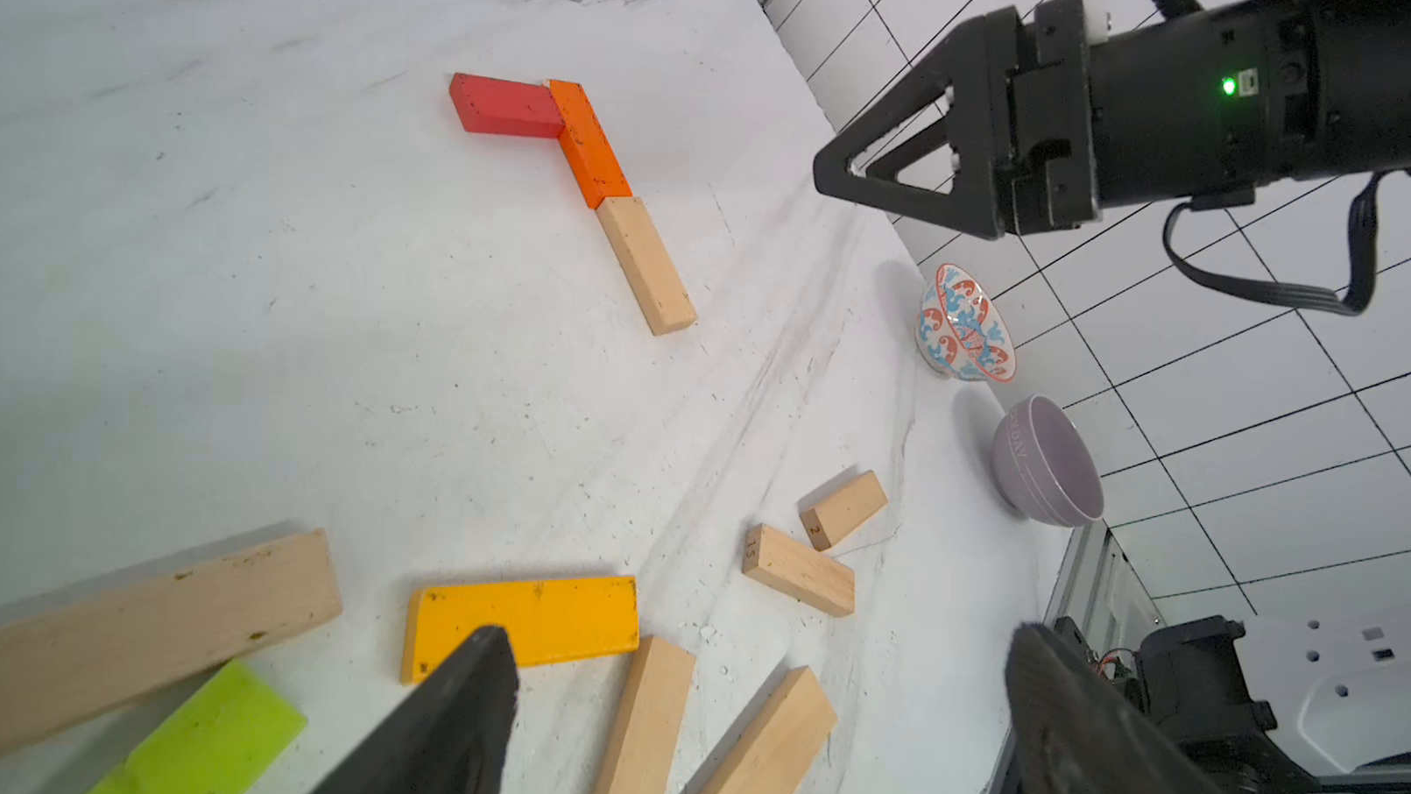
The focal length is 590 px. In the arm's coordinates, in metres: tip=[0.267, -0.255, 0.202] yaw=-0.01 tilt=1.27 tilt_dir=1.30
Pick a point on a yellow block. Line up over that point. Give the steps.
Yellow block: at (562, 618)
Going straight down, the gripper lands at: (405, 759)
Error right in the picture ≈ 0.042 m
Error up in the picture ≈ 0.046 m
Picture right, in the arm's axes = (cos(yaw), sin(yaw)) = (cos(-0.01), sin(-0.01)) = (1.000, -0.010)
Picture up, in the arm's axes = (-sin(yaw), cos(yaw)) = (0.010, 1.000)
Move = error right × picture right + error up × picture up = 0.042 × (1.000, -0.010) + 0.046 × (0.010, 1.000) = (0.042, 0.046) m
New position = tip + move = (0.267, -0.255) + (0.042, 0.046) = (0.309, -0.209) m
Distance to move = √(0.042² + 0.046²) = 0.062 m
Lined up before moving (within 0.02 m)? 0.062 ≥ 0.02, so no
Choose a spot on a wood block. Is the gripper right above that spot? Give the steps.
Wood block: at (72, 644)
Going straight down, the gripper lands at: (405, 759)
Error right in the picture ≈ -0.096 m
Error up in the picture ≈ 0.018 m
Picture right, in the arm's axes = (cos(yaw), sin(yaw)) = (cos(-0.01), sin(-0.01)) = (1.000, -0.010)
Picture up, in the arm's axes = (-sin(yaw), cos(yaw)) = (0.010, 1.000)
Move = error right × picture right + error up × picture up = -0.096 × (1.000, -0.010) + 0.018 × (0.010, 1.000) = (-0.096, 0.019) m
New position = tip + move = (0.267, -0.255) + (-0.096, 0.019) = (0.171, -0.236) m
Distance to move = √((-0.096)² + 0.019²) = 0.098 m
Lined up (within 0.02 m)? 0.098 ≥ 0.02, so no
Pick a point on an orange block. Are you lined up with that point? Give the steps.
Orange block: at (586, 144)
Going straight down, the gripper lands at: (405, 759)
Error right in the picture ≈ -0.003 m
Error up in the picture ≈ 0.308 m
Picture right, in the arm's axes = (cos(yaw), sin(yaw)) = (cos(-0.01), sin(-0.01)) = (1.000, -0.010)
Picture up, in the arm's axes = (-sin(yaw), cos(yaw)) = (0.010, 1.000)
Move = error right × picture right + error up × picture up = -0.003 × (1.000, -0.010) + 0.308 × (0.010, 1.000) = (0.000, 0.308) m
New position = tip + move = (0.267, -0.255) + (0.000, 0.308) = (0.267, 0.053) m
Distance to move = √(0.000² + 0.308²) = 0.308 m
Lined up (within 0.02 m)? 0.308 ≥ 0.02, so no
